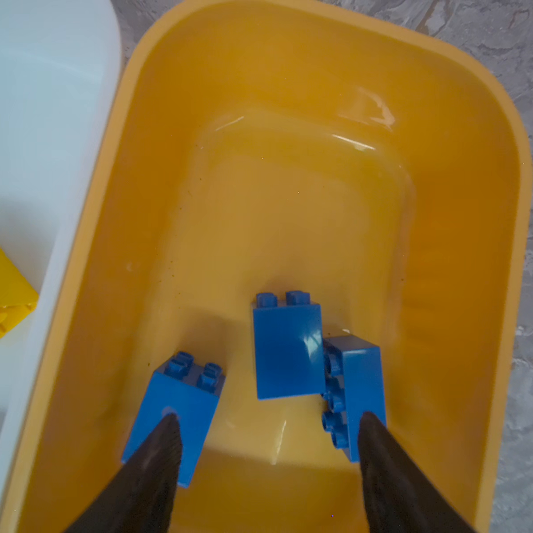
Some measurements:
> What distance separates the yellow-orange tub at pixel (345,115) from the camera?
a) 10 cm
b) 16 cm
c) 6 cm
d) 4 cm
b
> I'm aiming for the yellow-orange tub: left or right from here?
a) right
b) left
a
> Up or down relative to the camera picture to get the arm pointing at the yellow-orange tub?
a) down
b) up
b
